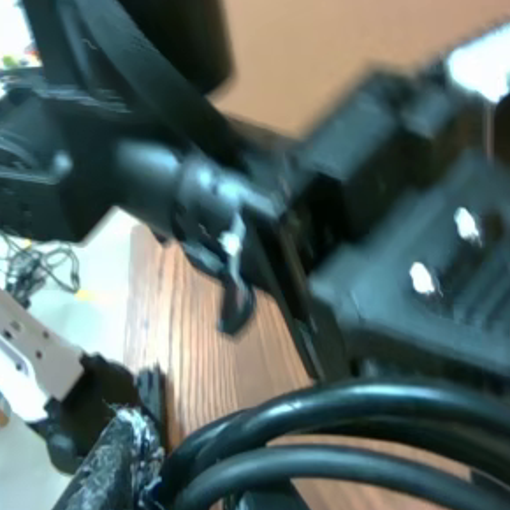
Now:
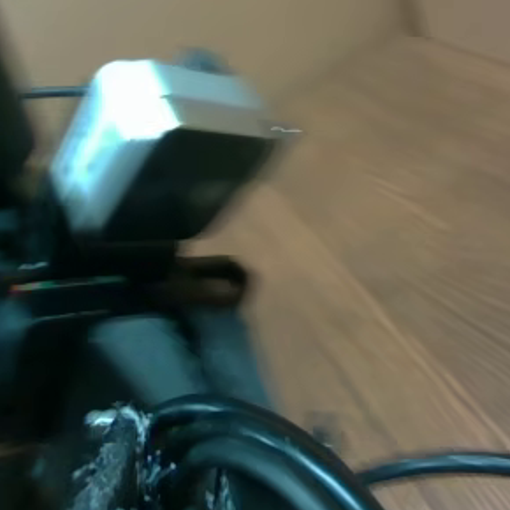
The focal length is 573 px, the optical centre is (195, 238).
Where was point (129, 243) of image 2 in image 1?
moved
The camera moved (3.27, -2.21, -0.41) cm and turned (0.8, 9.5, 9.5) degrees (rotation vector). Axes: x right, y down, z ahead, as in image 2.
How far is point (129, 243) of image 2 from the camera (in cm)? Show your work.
Match in image 1: it moved, so can't triangulate
Estimated depth ≈ 15.7 cm
